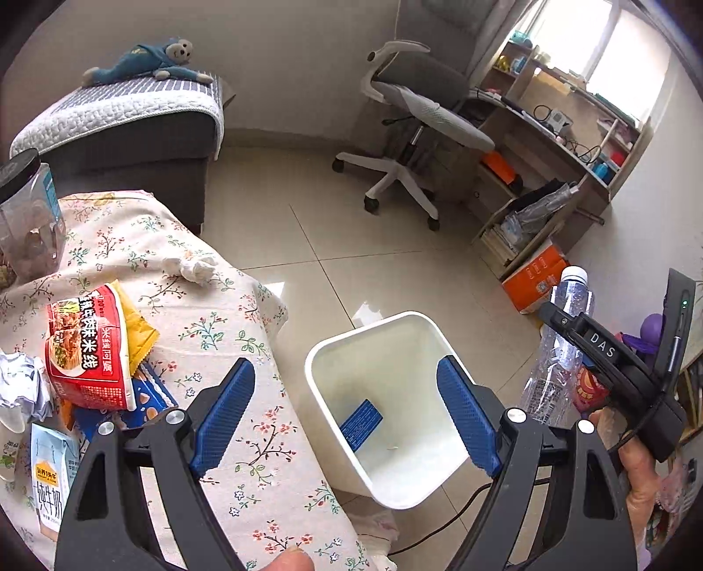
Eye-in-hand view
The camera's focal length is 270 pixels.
the spot at pixel (228, 314) vs the spot at pixel (259, 212) nearer camera	The spot at pixel (228, 314).
nearer to lens (the spot at pixel (200, 437) / the spot at pixel (161, 342))	The spot at pixel (200, 437).
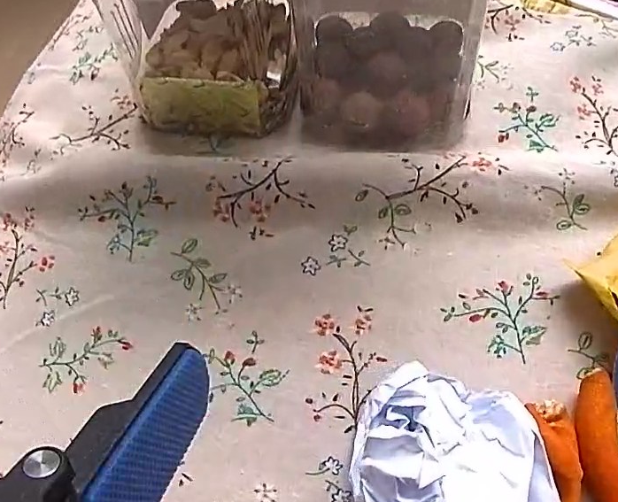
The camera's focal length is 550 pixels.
the spot at pixel (111, 485) vs the spot at pixel (226, 111) nearer camera	The spot at pixel (111, 485).
nearer to lens (the spot at pixel (13, 339) / the spot at pixel (154, 394))	The spot at pixel (154, 394).
